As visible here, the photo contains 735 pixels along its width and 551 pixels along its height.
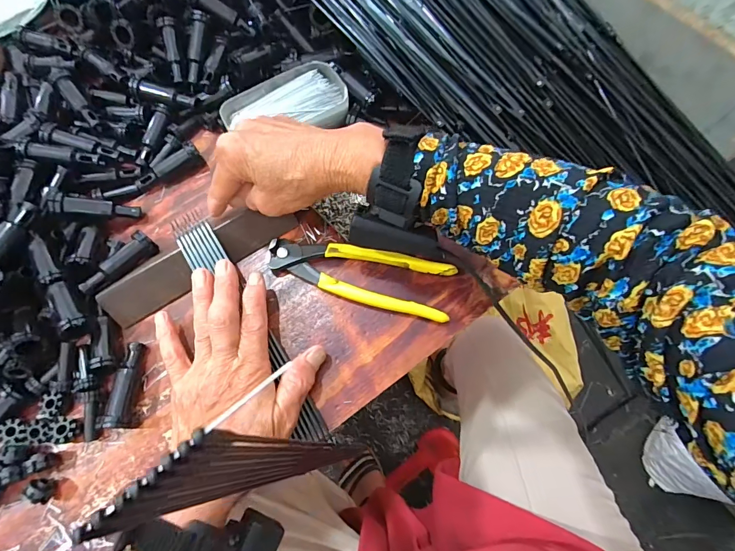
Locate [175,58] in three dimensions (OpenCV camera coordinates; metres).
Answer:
(-0.195, -0.221, 0.386)

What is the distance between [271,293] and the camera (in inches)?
13.45

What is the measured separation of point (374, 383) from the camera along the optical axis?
316mm

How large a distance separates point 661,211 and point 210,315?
298 millimetres

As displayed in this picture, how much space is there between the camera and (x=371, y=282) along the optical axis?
34.4 centimetres

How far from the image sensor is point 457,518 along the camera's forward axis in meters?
0.45

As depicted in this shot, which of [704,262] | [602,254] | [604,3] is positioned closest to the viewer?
[704,262]

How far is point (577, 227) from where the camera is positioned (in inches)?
8.42

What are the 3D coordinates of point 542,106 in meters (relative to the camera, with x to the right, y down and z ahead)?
(0.154, -0.149, 0.334)

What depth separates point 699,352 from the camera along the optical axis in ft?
0.55

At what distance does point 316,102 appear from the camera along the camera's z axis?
15.01 inches

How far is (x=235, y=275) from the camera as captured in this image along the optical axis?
1.019 feet

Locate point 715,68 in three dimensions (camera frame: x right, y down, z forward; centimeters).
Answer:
(30.5, -18.1, 33.2)

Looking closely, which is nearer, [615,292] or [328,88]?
[615,292]

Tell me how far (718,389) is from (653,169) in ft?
0.80

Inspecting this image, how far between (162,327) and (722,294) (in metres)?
0.36

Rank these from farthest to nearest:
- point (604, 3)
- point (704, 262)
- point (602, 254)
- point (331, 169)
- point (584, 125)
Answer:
point (604, 3) > point (584, 125) > point (331, 169) > point (602, 254) > point (704, 262)

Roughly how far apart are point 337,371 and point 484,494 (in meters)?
0.27

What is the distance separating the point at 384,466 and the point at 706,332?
890 mm

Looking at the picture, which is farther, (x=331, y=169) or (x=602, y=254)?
(x=331, y=169)

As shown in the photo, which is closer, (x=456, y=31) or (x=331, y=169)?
(x=331, y=169)

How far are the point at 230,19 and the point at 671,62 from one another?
424 mm

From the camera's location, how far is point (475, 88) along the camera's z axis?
34.5cm
